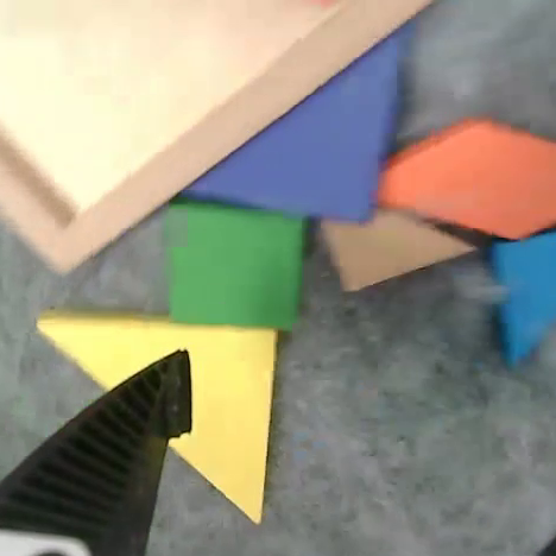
**If a cursor that belongs on the green square sat on the tan triangle seen at (386, 248) instead, which way would it be off, left or right?**
Right.

**From the camera's view, which side of the dark blue triangle seen at (321, 147) should you push, left or right, to slide it toward the orange parallelogram?**
Left.

**If the camera swivels sideways, in which direction, left or right, is the orange parallelogram lost before it is ever centred?**
Left.

**Scanning the photo from the right edge inward, does the light blue triangle seen at (547, 286) show up earlier than the green square?**
Yes.

**With image rows numbered from the top starting at zero, is the row number of the yellow triangle seen at (232, 398) smaller than that of the dark blue triangle seen at (321, 147)?**
No.

**Along the image's horizontal, which way should someone push the tan triangle seen at (386, 248) to move it toward the light blue triangle seen at (547, 286), right or left?**
Right.

